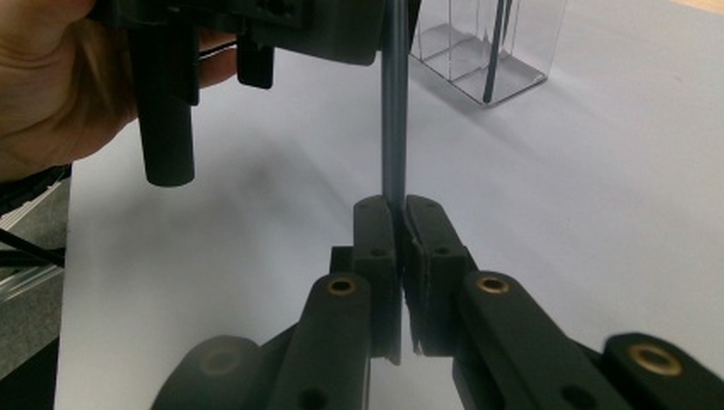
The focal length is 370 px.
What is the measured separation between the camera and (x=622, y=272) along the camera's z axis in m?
0.170

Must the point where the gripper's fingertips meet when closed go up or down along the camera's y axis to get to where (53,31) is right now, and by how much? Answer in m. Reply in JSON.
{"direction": "up", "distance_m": 0.066}

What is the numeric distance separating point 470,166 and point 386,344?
167 mm

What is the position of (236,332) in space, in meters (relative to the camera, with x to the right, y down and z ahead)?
(-0.064, 0.065, 0.188)

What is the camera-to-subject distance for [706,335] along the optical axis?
14.8cm

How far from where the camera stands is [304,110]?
0.991 feet

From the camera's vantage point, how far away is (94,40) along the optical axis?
169 millimetres

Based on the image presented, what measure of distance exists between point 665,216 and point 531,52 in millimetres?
130

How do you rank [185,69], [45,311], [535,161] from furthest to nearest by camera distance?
[45,311], [535,161], [185,69]

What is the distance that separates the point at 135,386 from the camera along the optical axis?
180 mm

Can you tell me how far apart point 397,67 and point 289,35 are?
4.1 centimetres

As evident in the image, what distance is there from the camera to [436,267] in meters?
0.076

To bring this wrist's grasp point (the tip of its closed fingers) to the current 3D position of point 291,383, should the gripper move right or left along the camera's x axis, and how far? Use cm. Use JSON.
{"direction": "left", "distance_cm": 1.8}

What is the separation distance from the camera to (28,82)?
144 millimetres

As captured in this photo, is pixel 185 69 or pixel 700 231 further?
pixel 700 231

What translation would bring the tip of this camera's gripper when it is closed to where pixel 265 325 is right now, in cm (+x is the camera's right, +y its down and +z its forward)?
(-5.7, 5.5, 7.5)

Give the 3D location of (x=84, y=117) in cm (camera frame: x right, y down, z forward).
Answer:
(-13.7, -4.3, 18.2)

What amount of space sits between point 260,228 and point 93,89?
0.361 feet

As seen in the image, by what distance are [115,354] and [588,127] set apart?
0.992ft

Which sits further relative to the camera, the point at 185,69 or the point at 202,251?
the point at 202,251

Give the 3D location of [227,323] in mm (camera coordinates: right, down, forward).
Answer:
(-69, 62, 192)

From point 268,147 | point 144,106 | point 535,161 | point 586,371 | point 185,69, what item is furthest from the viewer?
point 268,147

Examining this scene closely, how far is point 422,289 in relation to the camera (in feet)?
0.258

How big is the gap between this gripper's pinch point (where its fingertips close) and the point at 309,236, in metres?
0.114

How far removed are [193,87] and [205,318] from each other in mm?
124

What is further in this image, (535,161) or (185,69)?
(535,161)

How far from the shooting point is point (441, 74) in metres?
0.289
